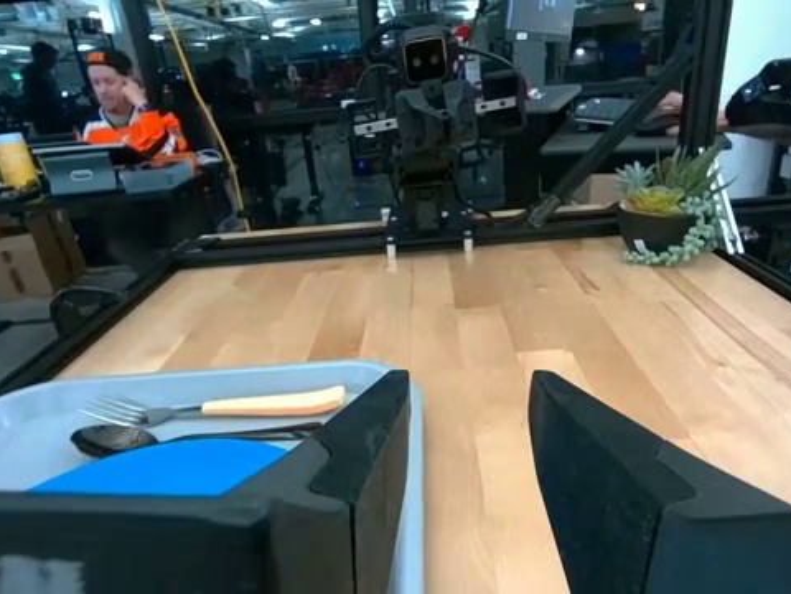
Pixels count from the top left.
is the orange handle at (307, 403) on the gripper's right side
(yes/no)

No.

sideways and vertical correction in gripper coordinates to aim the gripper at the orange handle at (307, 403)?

9.8 cm left / 15.7 cm down.

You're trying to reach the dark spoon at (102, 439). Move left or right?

Left.

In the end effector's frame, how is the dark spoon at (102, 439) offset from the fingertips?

23.7 cm left / 16.5 cm down / 22.4 cm forward.

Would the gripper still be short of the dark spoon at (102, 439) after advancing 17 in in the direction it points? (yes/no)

No.

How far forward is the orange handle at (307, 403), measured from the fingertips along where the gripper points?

26.2 cm.

